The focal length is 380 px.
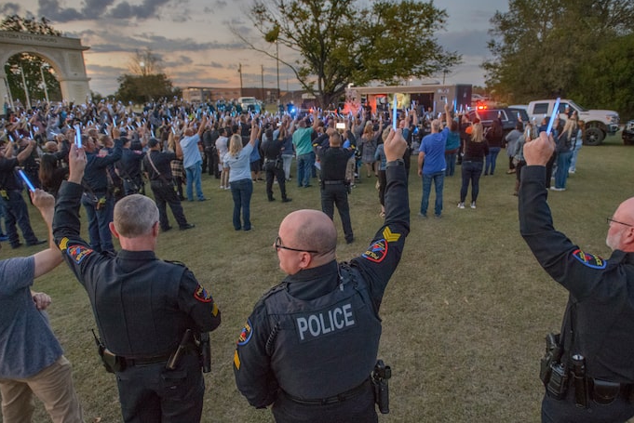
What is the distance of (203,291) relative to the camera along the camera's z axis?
7.69 ft

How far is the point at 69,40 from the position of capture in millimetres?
40167

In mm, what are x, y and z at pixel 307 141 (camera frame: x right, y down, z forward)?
(-259, -2093, 11663)

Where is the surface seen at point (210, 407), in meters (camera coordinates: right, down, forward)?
(-0.99, 1.85, 3.59)

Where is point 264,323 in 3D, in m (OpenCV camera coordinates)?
(-0.25, 0.55, 1.85)

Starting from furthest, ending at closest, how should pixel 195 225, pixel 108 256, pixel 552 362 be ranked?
pixel 195 225, pixel 108 256, pixel 552 362

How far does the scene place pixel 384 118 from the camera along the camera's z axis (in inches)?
829

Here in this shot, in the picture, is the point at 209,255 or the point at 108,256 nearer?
the point at 108,256

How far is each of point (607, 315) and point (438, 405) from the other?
204 centimetres

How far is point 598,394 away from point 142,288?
101 inches

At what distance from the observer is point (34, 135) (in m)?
15.0

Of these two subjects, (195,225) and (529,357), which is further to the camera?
(195,225)

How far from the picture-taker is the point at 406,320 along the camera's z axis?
15.6 ft

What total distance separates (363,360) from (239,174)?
6.86 meters

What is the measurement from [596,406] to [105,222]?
321 inches

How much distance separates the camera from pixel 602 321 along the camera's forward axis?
1855 mm

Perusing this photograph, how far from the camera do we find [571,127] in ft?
33.2

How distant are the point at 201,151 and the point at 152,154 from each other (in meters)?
7.36

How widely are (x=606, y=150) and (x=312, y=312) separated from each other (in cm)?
2142

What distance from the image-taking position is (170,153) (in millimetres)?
8255

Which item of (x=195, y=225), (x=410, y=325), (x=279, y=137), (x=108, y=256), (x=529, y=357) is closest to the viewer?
(x=108, y=256)

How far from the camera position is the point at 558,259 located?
6.31 feet

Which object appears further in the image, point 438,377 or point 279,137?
point 279,137
